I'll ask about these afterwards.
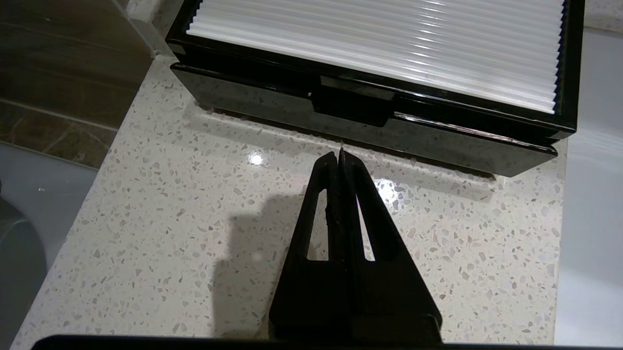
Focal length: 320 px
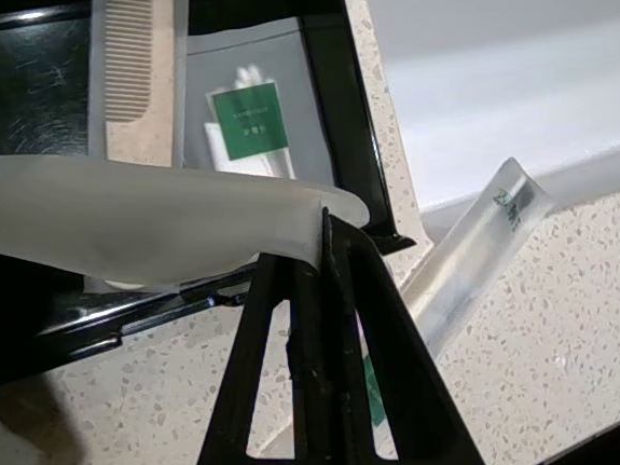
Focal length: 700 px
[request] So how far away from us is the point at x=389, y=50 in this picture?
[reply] 53.5 centimetres
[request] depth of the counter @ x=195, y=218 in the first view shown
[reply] 21.4 centimetres
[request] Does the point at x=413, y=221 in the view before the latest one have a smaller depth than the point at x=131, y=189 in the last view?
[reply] no
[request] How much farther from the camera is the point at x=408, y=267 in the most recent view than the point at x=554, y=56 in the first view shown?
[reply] 19.2 centimetres
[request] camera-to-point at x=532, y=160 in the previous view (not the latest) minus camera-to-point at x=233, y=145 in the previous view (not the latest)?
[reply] -5.7 centimetres
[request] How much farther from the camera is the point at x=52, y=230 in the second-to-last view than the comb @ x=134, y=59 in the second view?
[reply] 18.2 centimetres
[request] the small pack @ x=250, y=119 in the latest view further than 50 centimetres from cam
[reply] no
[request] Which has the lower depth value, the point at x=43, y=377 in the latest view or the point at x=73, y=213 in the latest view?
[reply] the point at x=73, y=213 in the latest view
